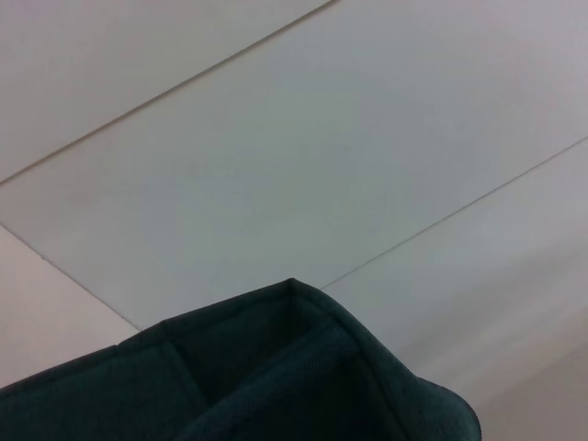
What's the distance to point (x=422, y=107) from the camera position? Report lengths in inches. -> Around 21.0 in.
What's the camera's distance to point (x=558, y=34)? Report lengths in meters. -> It's 0.540 m away.
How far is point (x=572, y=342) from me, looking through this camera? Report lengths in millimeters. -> Looks like 1531 mm.
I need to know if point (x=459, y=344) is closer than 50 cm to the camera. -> No.
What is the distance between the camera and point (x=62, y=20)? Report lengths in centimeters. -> It's roughly 33.9 cm from the lens.
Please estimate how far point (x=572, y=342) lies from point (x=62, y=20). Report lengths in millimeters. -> Close to 1563 mm.
